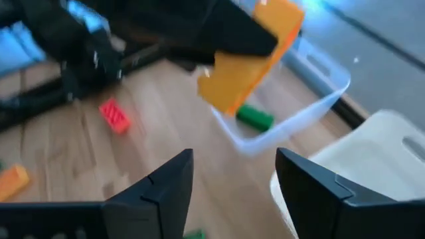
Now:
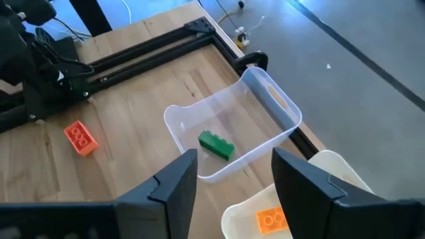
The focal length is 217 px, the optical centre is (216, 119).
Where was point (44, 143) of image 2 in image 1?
[81, 121]
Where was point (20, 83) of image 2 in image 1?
[59, 68]
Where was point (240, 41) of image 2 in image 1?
hidden
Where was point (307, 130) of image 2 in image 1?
[351, 101]
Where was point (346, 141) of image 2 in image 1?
hidden
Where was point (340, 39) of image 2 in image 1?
[368, 34]
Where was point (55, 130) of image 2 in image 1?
[91, 111]
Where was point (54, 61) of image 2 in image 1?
[91, 42]
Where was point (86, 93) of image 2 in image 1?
[120, 74]
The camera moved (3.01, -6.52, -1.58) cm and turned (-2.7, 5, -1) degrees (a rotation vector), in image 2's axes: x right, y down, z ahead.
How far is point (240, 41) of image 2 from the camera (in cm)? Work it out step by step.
In image 1: hidden, so can't triangulate
Depth ≈ 172.6 cm
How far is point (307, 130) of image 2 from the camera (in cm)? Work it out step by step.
In image 1: (351, 101)
Lens distortion: small
Corrected for the turn = (351, 101) rotated by (2.7, -5, 1) degrees = (327, 94)
Disparity in y = 94 - 130 = -36 px
Pixels from centre = 94 - 119 = -25 px
Depth = (focal length · move down - pixels from centre · move ahead) / disparity = (217 · (-6.52) - (-25) · (-1.58)) / (-36) = (-1414.84 - 39.5) / (-36) = -1454.34 / (-36) = 40.4 cm
